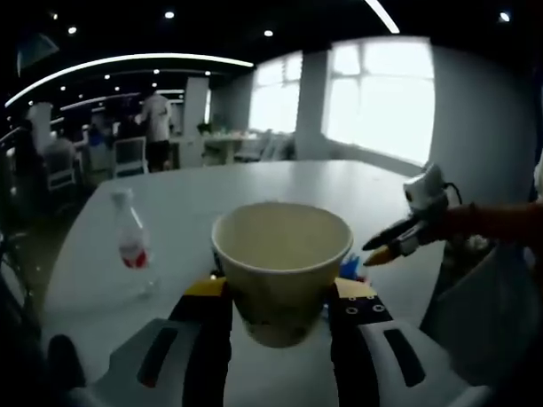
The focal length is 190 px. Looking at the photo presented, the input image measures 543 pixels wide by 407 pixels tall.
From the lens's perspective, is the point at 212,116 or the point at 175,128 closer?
the point at 175,128

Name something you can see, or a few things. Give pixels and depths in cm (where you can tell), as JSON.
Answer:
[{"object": "white table", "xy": [279, 183], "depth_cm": 87.6}, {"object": "clear water bottle", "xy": [129, 241]}, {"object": "cream paper cup", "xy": [282, 259], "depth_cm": 13.0}]

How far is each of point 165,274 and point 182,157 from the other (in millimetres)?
2992

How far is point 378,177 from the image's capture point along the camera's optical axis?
51.87 inches

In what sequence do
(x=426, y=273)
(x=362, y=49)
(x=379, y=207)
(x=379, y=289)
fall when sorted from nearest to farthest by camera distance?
(x=379, y=289) < (x=426, y=273) < (x=379, y=207) < (x=362, y=49)

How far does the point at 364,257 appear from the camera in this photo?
1.271 feet

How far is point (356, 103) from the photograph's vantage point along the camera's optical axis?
2248 millimetres

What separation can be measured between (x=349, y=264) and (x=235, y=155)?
3.090 metres

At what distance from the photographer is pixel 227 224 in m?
0.109

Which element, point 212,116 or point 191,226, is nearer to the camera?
point 191,226

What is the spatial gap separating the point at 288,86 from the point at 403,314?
13.095ft

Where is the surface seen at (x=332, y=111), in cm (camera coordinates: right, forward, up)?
(95.1, 260.8, 145.7)

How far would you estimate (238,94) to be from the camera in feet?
15.404

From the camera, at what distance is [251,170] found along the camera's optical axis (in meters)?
1.079

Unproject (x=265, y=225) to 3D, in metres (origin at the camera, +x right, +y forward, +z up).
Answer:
(-0.004, 0.125, -0.015)

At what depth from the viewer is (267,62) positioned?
3.584m

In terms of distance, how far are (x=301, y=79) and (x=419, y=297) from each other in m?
3.639

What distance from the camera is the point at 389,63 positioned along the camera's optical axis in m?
1.628
